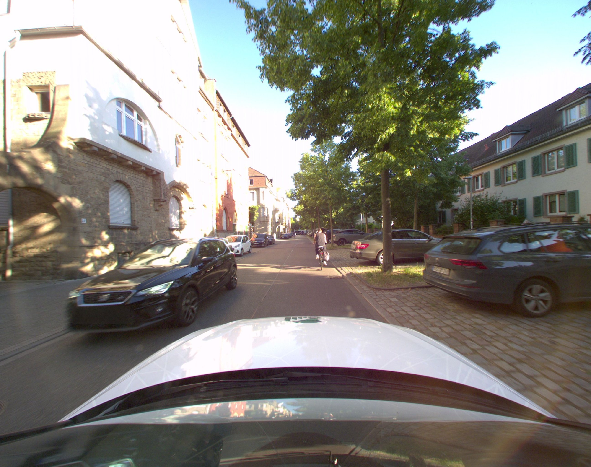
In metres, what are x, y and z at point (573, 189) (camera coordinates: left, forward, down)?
(-16.04, 12.97, -2.46)

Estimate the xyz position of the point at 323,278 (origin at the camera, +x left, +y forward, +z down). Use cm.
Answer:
(-79, 722, 150)

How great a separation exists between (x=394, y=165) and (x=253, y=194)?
47816 millimetres

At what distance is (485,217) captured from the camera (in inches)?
607

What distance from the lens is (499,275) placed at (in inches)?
142

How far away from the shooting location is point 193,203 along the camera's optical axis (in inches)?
620

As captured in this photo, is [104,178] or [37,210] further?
[104,178]

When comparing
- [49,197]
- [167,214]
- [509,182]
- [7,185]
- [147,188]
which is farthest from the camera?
[509,182]

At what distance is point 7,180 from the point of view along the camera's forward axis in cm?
609

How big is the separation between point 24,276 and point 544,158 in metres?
27.5

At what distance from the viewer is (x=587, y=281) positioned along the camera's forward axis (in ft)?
11.8

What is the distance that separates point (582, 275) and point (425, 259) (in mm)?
2206

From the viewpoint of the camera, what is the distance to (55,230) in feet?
26.2

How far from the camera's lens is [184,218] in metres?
15.2

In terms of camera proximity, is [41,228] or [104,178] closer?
[41,228]

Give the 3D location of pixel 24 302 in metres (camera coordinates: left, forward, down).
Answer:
(6.79, 5.45, 1.70)

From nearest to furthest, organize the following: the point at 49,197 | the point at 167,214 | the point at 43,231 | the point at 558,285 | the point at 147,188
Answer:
1. the point at 558,285
2. the point at 49,197
3. the point at 43,231
4. the point at 147,188
5. the point at 167,214

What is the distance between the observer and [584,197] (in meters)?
12.5

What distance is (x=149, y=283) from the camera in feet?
11.9

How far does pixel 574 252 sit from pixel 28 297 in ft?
39.2

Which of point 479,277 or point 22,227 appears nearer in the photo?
point 479,277

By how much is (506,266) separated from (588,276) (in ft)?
4.27

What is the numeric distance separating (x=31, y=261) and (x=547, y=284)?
14263 mm
